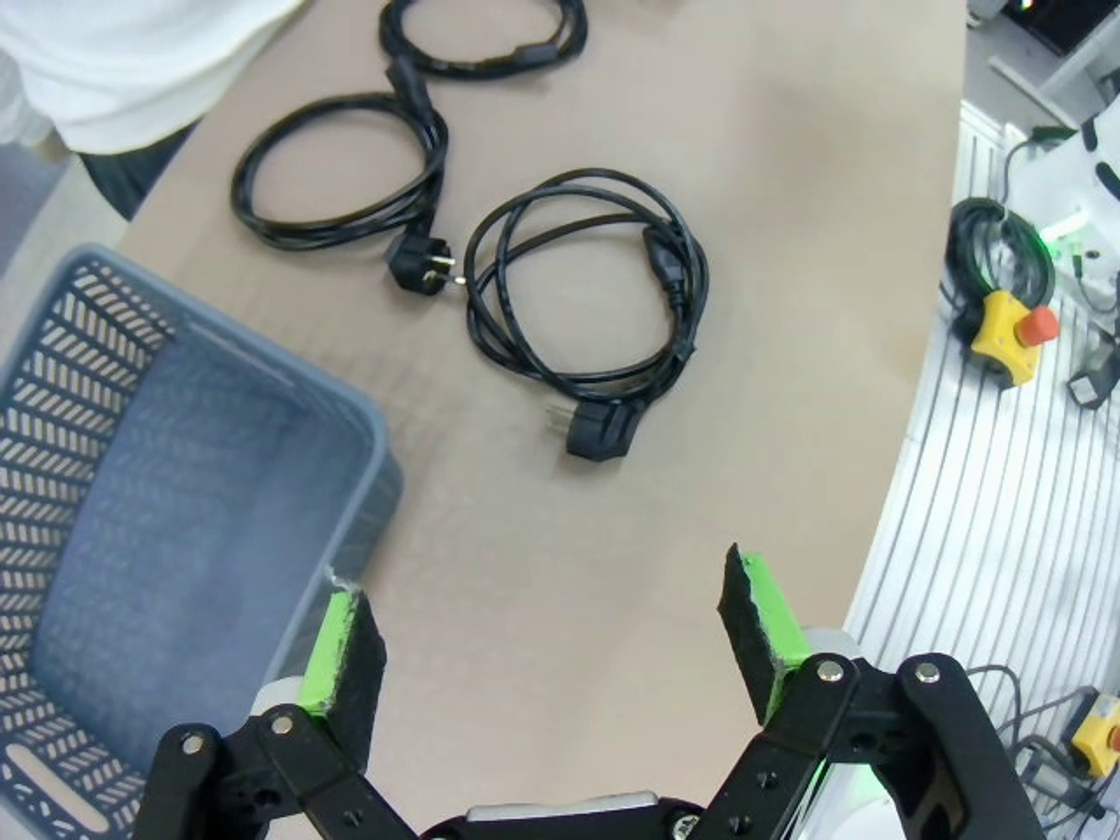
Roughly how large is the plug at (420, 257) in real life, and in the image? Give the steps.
Real size ≈ 3.5 cm
Edge pixels: (412, 291), (426, 237)
Size in the image = √((426 − 412)² + (291 − 237)²) = 56 px
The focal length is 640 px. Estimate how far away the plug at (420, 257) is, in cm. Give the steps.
Distance from the camera = focal length × real size / size in the image = 640 × 3.5 / 56 = 40.0 cm
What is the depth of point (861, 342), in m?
0.428
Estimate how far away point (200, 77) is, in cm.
39.9
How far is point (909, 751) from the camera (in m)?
0.085
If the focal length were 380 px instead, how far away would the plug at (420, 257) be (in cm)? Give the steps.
Distance from the camera = focal length × real size / size in the image = 380 × 3.5 / 56 = 23.8 cm
